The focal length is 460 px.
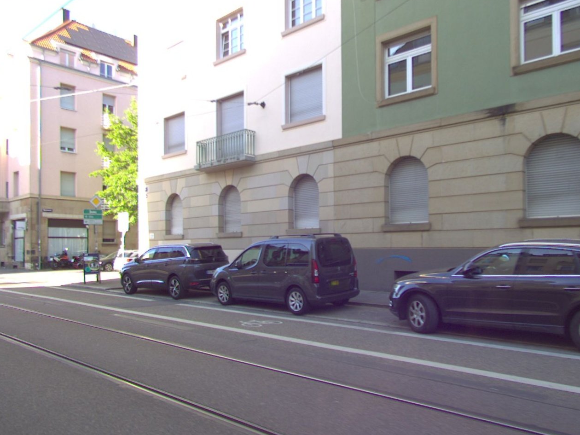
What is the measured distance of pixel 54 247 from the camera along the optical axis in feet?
114

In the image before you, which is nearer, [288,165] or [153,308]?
[153,308]

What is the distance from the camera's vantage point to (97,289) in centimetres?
1770

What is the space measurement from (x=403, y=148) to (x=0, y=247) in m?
36.7

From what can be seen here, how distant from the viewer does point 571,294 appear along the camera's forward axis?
658cm

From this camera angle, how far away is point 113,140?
32.8 metres

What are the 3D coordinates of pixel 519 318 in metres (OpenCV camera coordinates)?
(3.61, 1.55, 7.04)

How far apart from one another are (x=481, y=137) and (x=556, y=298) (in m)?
5.91

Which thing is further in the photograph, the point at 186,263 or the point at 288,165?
the point at 288,165

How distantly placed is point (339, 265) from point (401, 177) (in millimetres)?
4129

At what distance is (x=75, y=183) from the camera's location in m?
35.9

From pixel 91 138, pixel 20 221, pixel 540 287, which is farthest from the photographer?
pixel 91 138

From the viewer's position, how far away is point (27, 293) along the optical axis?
51.6 ft

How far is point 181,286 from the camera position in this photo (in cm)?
1385

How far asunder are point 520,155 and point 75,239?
3345 centimetres

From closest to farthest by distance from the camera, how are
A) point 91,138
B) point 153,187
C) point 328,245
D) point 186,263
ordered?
point 328,245
point 186,263
point 153,187
point 91,138

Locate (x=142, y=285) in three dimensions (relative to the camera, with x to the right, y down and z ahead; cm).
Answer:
(-486, 220, 1529)

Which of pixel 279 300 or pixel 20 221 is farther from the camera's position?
pixel 20 221

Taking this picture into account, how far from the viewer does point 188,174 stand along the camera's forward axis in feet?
66.5

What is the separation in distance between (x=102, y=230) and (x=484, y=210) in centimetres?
3264

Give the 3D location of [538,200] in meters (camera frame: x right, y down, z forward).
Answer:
(6.02, -0.39, 10.91)

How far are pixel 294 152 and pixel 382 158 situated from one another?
11.6 feet

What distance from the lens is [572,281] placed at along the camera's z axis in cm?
661
